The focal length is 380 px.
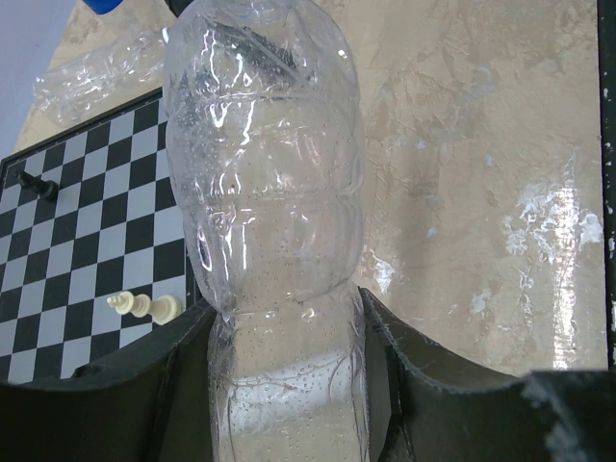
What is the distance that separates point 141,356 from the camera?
0.082m

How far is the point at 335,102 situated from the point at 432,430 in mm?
74

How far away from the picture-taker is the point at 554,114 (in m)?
0.276

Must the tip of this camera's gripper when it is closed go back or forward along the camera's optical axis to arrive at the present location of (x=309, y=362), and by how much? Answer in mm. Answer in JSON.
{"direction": "back", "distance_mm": 56}

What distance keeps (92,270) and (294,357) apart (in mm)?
352

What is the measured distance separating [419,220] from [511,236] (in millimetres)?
65

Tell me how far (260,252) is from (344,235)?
0.075ft

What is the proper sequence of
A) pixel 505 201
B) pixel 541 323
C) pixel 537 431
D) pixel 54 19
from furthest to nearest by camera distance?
1. pixel 54 19
2. pixel 505 201
3. pixel 541 323
4. pixel 537 431

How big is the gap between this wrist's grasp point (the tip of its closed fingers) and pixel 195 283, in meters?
0.196

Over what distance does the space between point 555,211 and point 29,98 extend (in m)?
0.719

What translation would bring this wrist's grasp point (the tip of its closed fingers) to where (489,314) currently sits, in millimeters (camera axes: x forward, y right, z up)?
(103, 126, -30)

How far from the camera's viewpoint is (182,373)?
92 millimetres

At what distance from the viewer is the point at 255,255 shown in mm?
87

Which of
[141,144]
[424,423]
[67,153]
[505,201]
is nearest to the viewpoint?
[424,423]

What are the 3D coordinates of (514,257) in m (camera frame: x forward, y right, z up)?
(0.256, 0.138, -0.016)

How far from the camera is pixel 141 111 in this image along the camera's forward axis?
1.385ft

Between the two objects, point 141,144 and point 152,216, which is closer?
point 152,216

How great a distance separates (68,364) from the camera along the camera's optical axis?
344mm

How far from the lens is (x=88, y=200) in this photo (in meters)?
0.407

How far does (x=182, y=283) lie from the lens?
0.326 metres

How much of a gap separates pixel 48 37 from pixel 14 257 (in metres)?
0.406

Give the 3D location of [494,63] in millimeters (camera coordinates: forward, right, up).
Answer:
(307, 149, 141)

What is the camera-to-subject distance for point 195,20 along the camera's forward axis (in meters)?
0.093

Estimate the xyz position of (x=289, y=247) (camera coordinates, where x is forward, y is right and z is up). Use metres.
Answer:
(0.088, -0.006, -0.003)

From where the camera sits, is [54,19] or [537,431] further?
[54,19]

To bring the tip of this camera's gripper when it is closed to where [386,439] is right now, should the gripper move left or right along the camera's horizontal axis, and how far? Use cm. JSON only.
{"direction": "right", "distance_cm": 2.6}

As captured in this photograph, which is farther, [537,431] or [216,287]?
[216,287]
